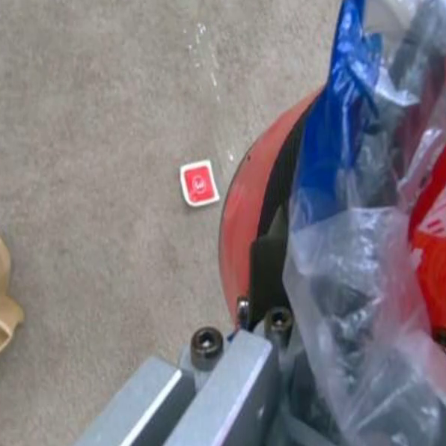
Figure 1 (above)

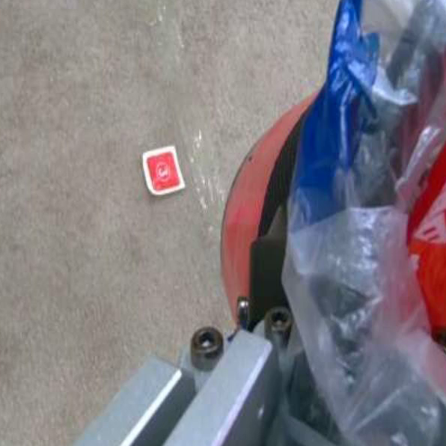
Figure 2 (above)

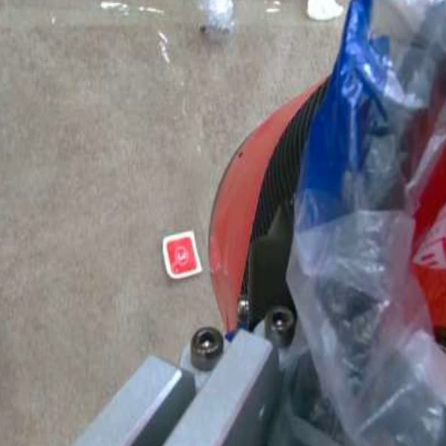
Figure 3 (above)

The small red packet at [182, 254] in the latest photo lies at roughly fifty-two centimetres from the camera.
